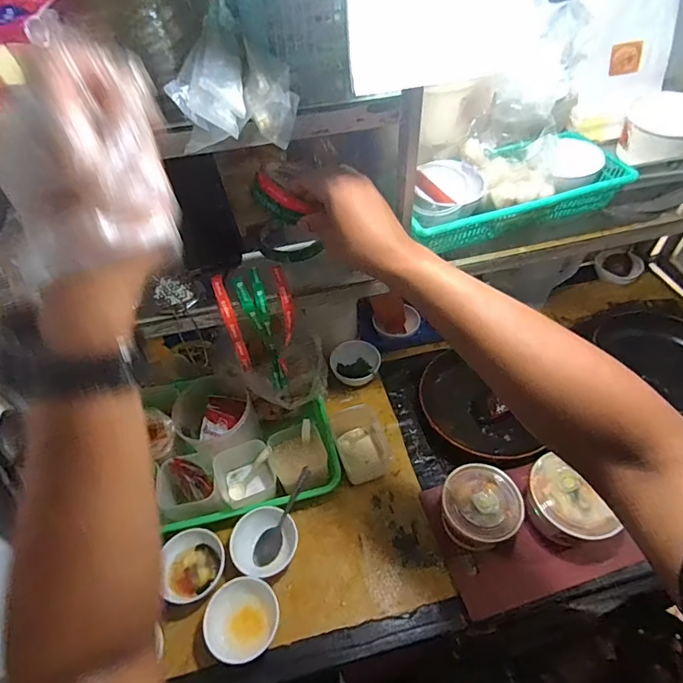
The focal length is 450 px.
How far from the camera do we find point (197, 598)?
23.90 inches

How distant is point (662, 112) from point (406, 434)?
622mm

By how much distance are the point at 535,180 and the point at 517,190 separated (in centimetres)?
2.5

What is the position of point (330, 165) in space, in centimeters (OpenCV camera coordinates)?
(-1.5, -23.7, 59.9)

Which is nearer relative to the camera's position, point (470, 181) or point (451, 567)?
point (470, 181)

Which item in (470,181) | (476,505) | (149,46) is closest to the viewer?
(149,46)

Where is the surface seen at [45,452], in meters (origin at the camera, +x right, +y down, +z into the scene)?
(-0.164, 0.061, 0.247)

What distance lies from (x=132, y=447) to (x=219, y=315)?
26.7 cm

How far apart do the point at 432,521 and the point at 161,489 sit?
41.2cm

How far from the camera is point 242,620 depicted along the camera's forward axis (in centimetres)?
60.0

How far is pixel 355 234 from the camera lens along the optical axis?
0.412 metres

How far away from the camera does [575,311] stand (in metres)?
0.932

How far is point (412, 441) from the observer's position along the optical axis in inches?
30.15

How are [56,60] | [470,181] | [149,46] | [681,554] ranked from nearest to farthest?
[56,60] < [681,554] < [149,46] < [470,181]

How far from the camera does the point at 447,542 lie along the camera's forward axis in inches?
26.14

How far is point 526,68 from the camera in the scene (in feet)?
1.938

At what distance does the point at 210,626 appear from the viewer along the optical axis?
22.66 inches

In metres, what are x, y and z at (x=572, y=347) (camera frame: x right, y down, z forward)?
(0.182, 0.005, 0.353)

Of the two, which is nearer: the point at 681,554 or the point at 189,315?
the point at 681,554

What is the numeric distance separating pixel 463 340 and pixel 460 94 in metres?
0.348

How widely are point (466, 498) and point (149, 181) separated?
1.872ft

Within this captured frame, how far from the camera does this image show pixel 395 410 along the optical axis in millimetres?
806

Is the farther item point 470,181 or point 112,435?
point 470,181
